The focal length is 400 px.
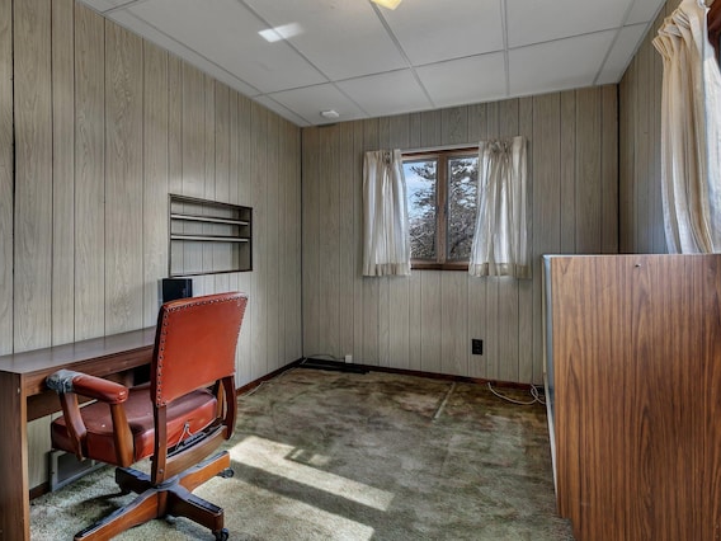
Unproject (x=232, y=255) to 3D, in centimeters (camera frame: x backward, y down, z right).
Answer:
(-349, -13, -112)

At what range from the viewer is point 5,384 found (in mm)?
1556

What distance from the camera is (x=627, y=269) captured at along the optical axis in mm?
1486

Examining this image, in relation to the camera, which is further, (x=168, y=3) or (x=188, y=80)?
(x=188, y=80)

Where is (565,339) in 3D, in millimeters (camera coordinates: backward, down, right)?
(-1540, 268, 794)

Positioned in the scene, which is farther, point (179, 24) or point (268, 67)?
point (268, 67)

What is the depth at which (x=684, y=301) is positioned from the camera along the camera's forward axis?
1427 mm

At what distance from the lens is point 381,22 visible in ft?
7.63

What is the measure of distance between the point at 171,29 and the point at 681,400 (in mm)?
3153

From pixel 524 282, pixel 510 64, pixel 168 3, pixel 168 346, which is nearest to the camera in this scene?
pixel 168 346

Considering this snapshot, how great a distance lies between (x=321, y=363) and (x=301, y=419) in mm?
1318

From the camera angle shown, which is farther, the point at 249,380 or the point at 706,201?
the point at 249,380

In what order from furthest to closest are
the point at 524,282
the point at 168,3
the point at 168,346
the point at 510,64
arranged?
the point at 524,282, the point at 510,64, the point at 168,3, the point at 168,346

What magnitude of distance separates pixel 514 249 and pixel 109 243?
300 cm

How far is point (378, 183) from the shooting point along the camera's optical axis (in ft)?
12.8

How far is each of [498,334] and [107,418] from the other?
2.99 metres

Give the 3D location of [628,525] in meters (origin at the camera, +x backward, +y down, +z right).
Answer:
(-1.48, 0.95, 1.00)

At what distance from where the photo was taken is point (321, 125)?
13.7 feet

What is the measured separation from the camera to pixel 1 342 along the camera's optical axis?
1.85 m

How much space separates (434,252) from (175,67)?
8.47ft

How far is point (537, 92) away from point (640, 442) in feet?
9.41

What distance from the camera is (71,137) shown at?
84.1 inches

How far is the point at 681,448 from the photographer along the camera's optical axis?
142cm
